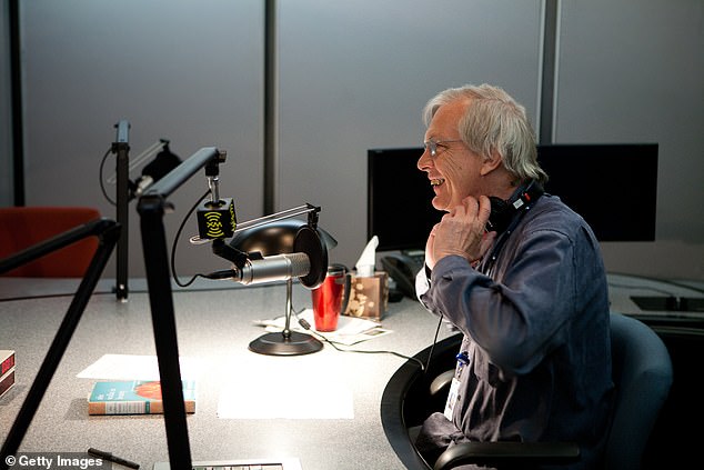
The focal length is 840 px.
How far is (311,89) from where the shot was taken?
13.1ft

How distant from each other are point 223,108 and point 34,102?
0.87m

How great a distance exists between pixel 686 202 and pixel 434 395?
2536 millimetres

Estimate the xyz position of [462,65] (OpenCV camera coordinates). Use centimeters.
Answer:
(54, -83, 407)

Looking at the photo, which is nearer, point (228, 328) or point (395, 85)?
point (228, 328)

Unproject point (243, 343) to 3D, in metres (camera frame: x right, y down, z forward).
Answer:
(-0.29, 0.29, 2.23)

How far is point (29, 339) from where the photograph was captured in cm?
220

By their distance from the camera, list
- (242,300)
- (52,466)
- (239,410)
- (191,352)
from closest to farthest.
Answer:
1. (52,466)
2. (239,410)
3. (191,352)
4. (242,300)

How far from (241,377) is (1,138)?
8.26 feet

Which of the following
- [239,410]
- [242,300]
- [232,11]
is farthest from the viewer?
[232,11]

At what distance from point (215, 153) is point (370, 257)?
4.17 ft

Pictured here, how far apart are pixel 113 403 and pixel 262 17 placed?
267 cm

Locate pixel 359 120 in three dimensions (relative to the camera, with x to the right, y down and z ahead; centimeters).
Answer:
(3, -55, 404)

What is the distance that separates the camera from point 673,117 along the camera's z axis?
13.3ft

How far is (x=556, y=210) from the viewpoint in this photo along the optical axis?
64.7 inches

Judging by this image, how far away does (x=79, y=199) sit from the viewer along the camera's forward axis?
396cm

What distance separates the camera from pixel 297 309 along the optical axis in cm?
261

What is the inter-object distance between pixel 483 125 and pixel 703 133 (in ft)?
8.92

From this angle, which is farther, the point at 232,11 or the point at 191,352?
the point at 232,11

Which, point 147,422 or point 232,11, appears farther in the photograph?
point 232,11

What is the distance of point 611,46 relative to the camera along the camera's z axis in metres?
4.05

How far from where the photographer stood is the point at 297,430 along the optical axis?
1614mm

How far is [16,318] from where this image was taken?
242 cm
